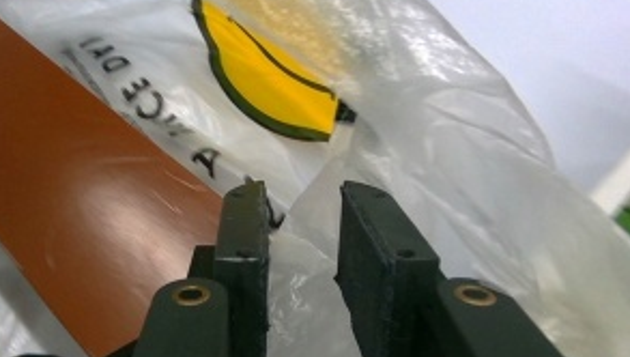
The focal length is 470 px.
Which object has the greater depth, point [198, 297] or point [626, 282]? Point [626, 282].
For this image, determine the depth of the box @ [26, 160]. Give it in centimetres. Approximately 11.4 centimeters.
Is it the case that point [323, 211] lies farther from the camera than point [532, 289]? Yes.
